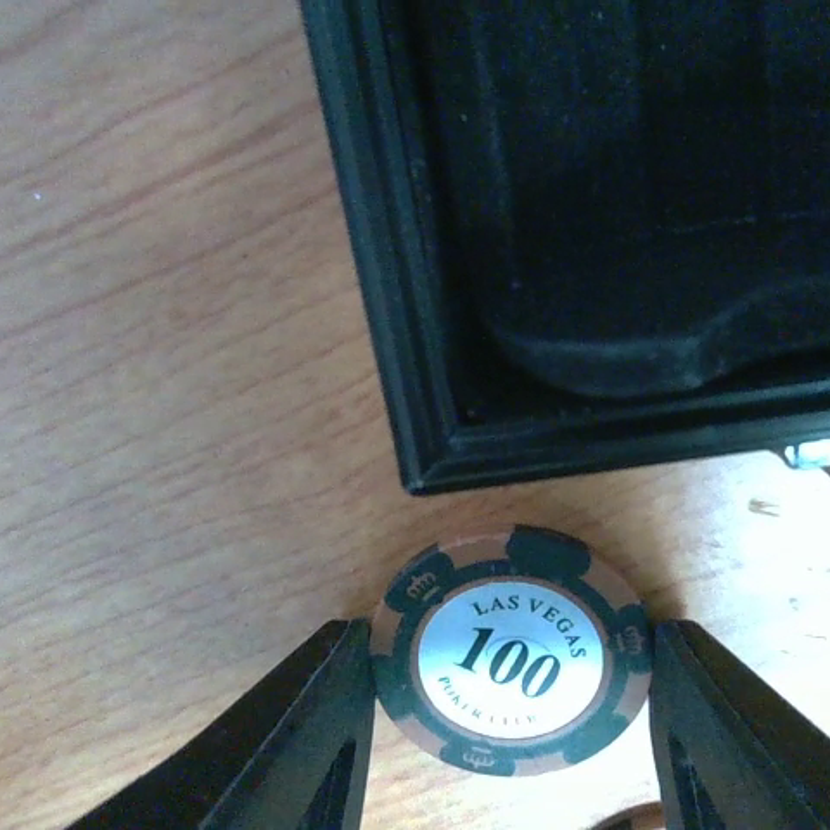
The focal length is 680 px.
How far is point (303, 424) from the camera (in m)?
0.09
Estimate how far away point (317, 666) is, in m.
0.08
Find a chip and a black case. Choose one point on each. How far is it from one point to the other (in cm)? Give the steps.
Chip: pixel (509, 644), depth: about 9.1 cm
Black case: pixel (659, 229), depth: about 7.3 cm
Gap across the image: about 5.3 cm
Depth gap = 9.1 - 7.3 = 1.8 cm
Straight-line distance = sqrt(gap across the image^2 + depth gap^2) = sqrt(5.3^2 + 1.8^2) = 5.6 cm
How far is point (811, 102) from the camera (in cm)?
6.8
